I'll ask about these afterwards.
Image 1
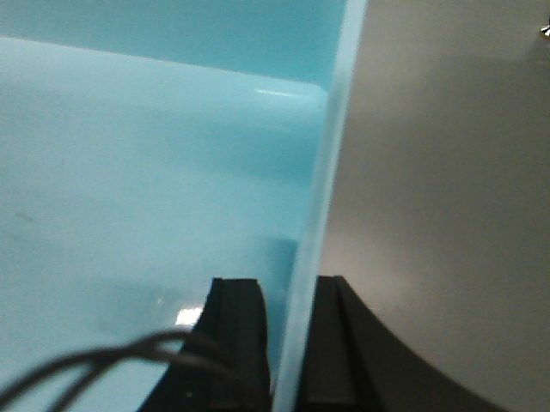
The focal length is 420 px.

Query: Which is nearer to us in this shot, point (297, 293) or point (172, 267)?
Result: point (297, 293)
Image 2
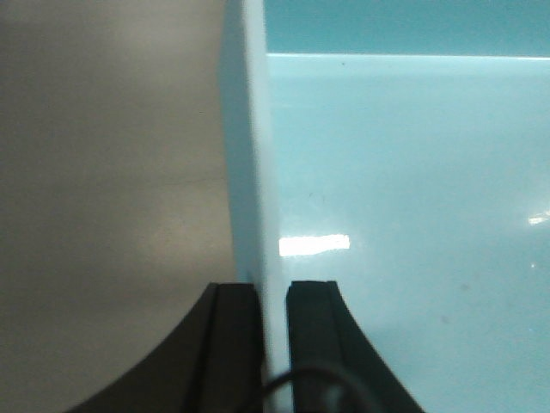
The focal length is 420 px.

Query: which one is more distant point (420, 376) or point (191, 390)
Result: point (420, 376)
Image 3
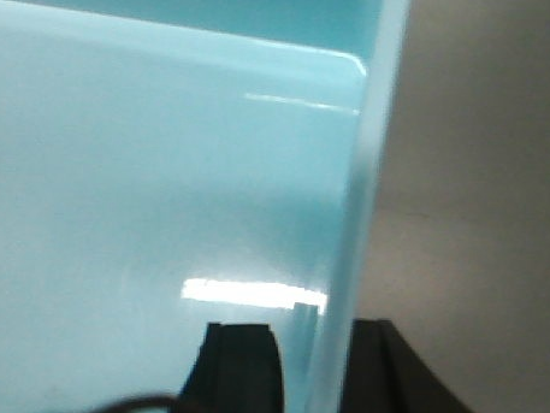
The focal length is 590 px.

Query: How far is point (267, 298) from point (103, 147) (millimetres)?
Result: 73 mm
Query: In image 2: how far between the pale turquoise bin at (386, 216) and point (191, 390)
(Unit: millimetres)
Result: 154 mm
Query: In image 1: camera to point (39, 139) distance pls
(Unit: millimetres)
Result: 203 mm
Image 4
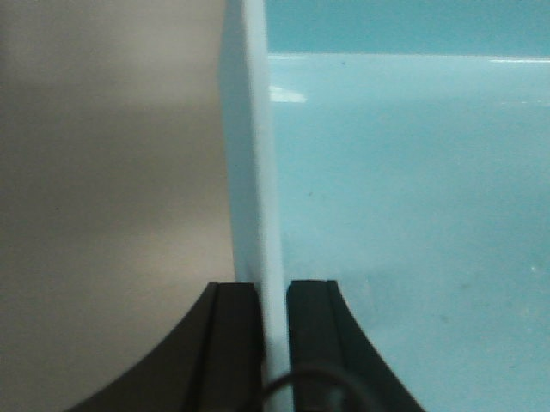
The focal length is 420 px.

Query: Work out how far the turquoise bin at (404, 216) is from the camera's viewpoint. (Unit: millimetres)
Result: 196 mm
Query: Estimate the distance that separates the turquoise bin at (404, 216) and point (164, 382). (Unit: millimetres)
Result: 151 mm
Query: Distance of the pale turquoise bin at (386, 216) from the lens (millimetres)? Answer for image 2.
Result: 206 mm
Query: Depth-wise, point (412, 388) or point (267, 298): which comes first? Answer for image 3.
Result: point (412, 388)
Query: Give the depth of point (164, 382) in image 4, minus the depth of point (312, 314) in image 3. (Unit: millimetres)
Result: -114 mm
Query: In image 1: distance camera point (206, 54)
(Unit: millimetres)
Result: 199 mm
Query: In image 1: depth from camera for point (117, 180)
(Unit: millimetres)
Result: 199 mm
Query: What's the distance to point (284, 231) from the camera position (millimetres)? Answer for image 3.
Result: 188 mm
